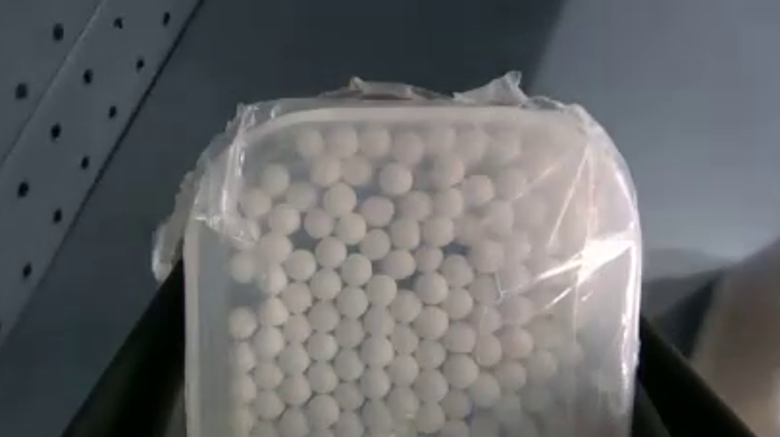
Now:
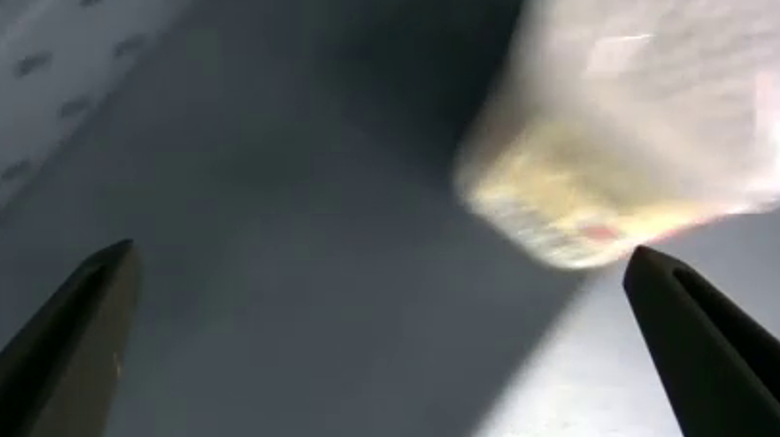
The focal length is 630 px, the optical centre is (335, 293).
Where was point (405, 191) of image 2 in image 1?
hidden
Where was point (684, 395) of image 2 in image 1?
on the gripper
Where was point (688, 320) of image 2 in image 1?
on the gripper
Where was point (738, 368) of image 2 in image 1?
on the gripper
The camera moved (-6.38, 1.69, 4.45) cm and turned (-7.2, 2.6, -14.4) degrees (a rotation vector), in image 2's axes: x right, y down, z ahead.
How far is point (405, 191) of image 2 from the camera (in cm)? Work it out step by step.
Same point in image 1: hidden, so can't triangulate
Depth: about 19.8 cm
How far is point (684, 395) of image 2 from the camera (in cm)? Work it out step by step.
Same point in image 1: it moves with the camera, so can't triangulate
Depth: about 10.6 cm
